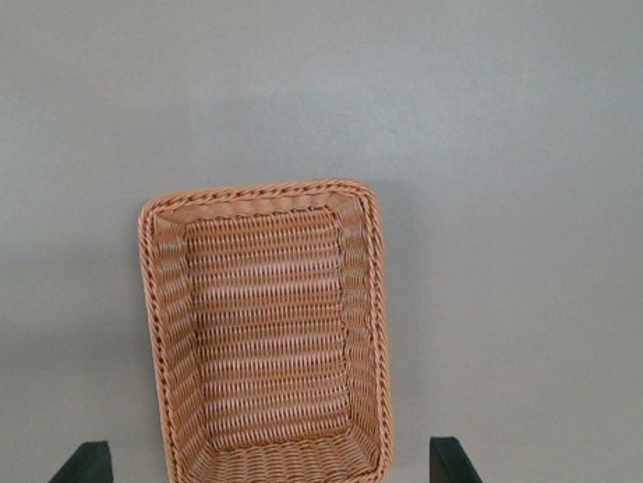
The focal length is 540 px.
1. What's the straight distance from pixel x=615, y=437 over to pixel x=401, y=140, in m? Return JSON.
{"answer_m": 0.45}
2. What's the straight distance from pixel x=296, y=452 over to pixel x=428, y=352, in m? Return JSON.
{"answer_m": 0.19}
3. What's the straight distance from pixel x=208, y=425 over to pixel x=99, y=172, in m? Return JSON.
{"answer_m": 0.31}
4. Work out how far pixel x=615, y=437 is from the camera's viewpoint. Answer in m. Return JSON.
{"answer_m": 0.66}
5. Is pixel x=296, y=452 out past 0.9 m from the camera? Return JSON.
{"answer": false}
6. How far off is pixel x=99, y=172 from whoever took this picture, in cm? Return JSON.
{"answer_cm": 58}
